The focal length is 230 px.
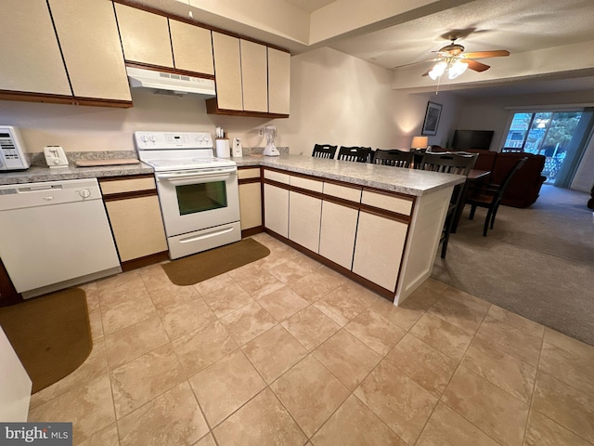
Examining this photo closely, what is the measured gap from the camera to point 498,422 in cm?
109

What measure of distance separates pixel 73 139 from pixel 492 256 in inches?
169

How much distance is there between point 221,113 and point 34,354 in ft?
7.80

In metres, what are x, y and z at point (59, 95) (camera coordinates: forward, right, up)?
(1.71, -1.75, 0.94)

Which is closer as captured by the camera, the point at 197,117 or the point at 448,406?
the point at 448,406

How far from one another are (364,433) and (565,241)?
380 cm

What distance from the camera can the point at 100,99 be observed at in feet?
6.11

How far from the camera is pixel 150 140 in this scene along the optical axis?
7.54 ft

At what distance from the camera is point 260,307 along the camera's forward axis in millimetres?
1770

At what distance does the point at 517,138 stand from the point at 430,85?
4.93m

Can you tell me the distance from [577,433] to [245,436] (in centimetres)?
150

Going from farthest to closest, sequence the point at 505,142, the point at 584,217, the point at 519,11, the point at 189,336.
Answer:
1. the point at 505,142
2. the point at 584,217
3. the point at 519,11
4. the point at 189,336

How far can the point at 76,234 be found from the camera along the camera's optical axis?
1794 millimetres

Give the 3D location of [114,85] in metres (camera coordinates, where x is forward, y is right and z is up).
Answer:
(1.88, -1.47, 1.11)

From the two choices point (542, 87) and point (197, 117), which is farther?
point (542, 87)

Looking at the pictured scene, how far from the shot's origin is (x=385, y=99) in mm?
4789

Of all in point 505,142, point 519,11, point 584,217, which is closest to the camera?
point 519,11

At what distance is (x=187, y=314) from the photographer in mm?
1677

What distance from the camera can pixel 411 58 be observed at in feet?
12.8

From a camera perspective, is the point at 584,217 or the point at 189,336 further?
the point at 584,217

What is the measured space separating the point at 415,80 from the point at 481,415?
514cm

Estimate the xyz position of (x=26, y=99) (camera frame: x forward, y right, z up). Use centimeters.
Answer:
(169, -197, 89)

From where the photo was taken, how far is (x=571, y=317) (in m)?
1.74
